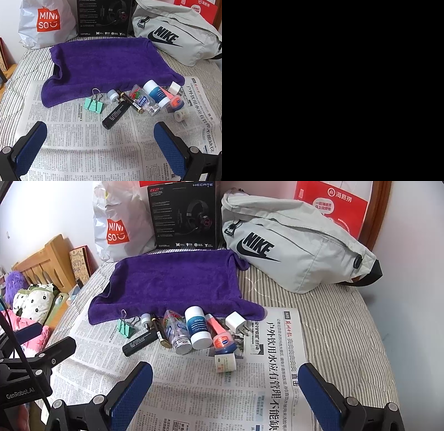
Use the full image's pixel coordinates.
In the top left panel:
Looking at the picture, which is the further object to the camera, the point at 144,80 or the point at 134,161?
the point at 144,80

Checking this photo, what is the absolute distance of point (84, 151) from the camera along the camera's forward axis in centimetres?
22.1

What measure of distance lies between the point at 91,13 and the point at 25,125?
1.439ft

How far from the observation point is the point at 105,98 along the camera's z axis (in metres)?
0.314

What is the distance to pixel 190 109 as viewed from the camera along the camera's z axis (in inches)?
12.14

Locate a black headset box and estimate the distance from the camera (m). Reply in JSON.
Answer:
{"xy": [104, 10], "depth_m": 0.417}

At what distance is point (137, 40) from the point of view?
448mm

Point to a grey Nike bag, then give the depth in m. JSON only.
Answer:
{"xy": [177, 35], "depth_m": 0.385}

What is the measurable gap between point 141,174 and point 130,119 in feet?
0.413

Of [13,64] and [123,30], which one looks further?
[13,64]

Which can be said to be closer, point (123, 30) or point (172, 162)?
point (172, 162)

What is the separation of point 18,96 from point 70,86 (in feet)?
0.556

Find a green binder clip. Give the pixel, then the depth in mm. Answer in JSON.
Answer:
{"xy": [94, 105], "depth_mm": 282}

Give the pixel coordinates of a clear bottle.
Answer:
[142, 101]

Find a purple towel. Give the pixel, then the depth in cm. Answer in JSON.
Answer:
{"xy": [109, 64], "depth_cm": 38.8}

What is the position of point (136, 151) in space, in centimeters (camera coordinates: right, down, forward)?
(5.3, 12.0, 22.8)

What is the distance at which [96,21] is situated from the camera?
0.452m

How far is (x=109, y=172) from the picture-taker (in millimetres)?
198

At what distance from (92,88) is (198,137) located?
293 millimetres

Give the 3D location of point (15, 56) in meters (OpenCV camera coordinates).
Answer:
(-0.590, -0.210, 0.604)

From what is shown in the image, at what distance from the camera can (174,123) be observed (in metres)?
0.278

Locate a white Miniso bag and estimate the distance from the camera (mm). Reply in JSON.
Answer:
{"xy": [44, 12], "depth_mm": 319}

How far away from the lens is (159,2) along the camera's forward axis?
0.371m
